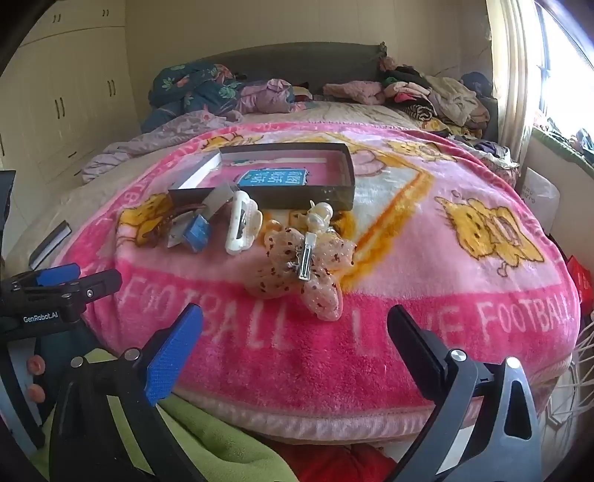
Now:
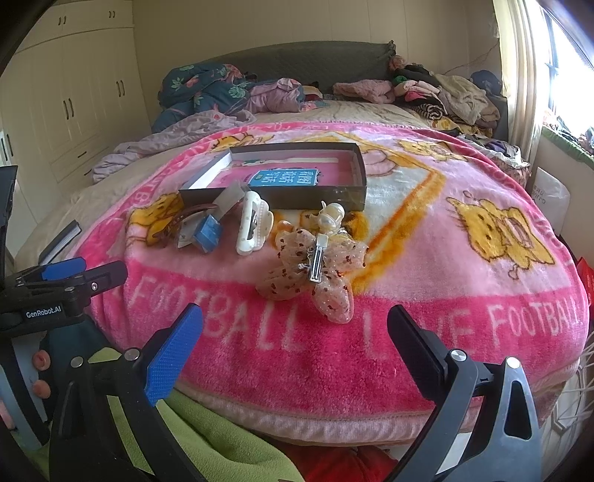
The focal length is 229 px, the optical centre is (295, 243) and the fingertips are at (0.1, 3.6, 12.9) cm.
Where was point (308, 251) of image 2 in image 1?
[296, 250]
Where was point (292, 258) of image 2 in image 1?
[281, 257]
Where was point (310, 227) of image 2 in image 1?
[299, 226]
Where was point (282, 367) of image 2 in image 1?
[272, 366]
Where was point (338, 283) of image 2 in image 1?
[327, 281]
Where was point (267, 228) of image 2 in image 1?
[256, 228]
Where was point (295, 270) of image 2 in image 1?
[284, 268]
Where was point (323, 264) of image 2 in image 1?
[312, 263]
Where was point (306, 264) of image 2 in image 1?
[295, 262]
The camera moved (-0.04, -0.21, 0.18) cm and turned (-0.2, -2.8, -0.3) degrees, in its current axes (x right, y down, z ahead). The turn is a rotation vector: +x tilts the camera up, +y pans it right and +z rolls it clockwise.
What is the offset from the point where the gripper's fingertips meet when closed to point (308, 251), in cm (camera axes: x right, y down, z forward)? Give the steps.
Same point in image 1: (296, 250)
Lens distortion: small
With the camera's turn undone = (296, 250) rotated by (0.2, 2.8, 0.3) degrees = (307, 249)
Disparity in y = 249 - 251 = -2 px, too small to triangulate
Depth ≈ 21.4 cm
Right of the camera = (x - centre x) · depth / focal length = (308 - 295) · 21.4 / 229 = 1.2 cm
Down from the camera = (y - centre y) · depth / focal length = (251 - 243) · 21.4 / 229 = 0.7 cm
Offset = (right, down, depth) - fingertips = (1.2, 0.7, 21.4) - (0.1, 3.6, 12.9) = (1.1, -2.9, 8.5) cm
Between the fingers? no
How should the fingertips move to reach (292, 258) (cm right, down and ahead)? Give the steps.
Same point in image 1: (281, 257)
Lens distortion: small
With the camera's turn undone = (281, 257) rotated by (0.2, 2.8, 0.3) degrees = (292, 256)
Disparity in y = 256 - 258 = -2 px, too small to triangulate
Depth ≈ 21.9 cm
Right of the camera = (x - centre x) · depth / focal length = (292 - 295) · 21.9 / 229 = -0.3 cm
Down from the camera = (y - centre y) · depth / focal length = (258 - 243) · 21.9 / 229 = 1.4 cm
Offset = (right, down, depth) - fingertips = (-0.3, 1.4, 21.9) - (0.1, 3.6, 12.9) = (-0.4, -2.2, 9.0) cm
Between the fingers? no
